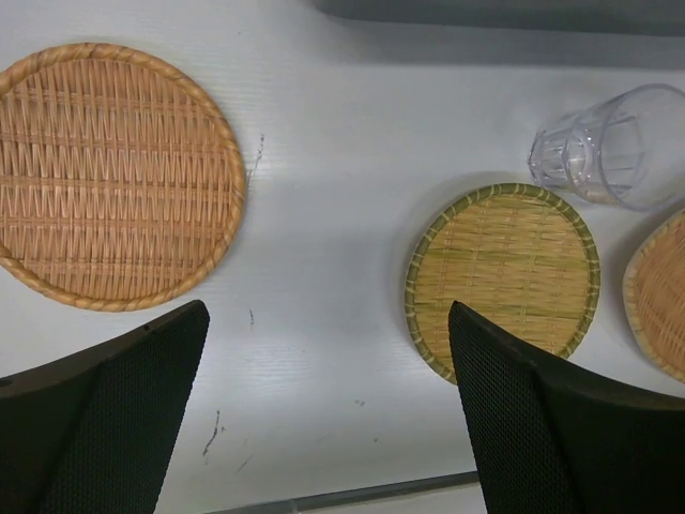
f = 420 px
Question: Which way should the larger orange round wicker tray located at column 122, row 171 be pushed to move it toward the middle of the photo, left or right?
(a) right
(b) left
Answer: (a) right

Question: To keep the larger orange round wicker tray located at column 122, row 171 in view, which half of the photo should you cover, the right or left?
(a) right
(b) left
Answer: (a) right

